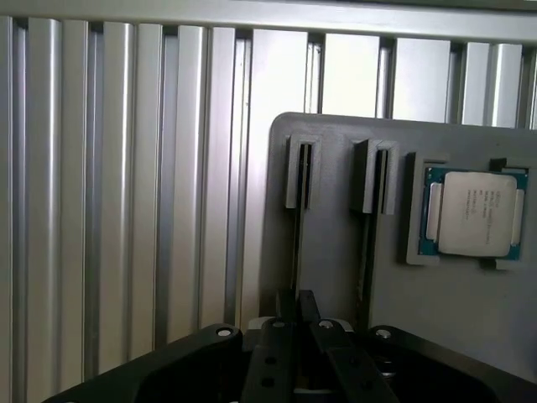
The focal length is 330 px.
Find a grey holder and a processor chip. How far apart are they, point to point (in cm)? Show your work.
Grey holder: at (453, 311), depth ≈ 17.9 cm
Processor chip: at (474, 214), depth ≈ 16.4 cm
Offset in the image plane ≈ 5.3 cm
Depth offset = 17.9 - 16.4 = 1.5 cm
Total distance = √(offset in the image plane² + depth offset²) = √(5.3² + 1.5²) = 5.5 cm
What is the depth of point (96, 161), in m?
0.18
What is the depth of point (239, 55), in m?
0.18
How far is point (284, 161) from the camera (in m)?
0.18
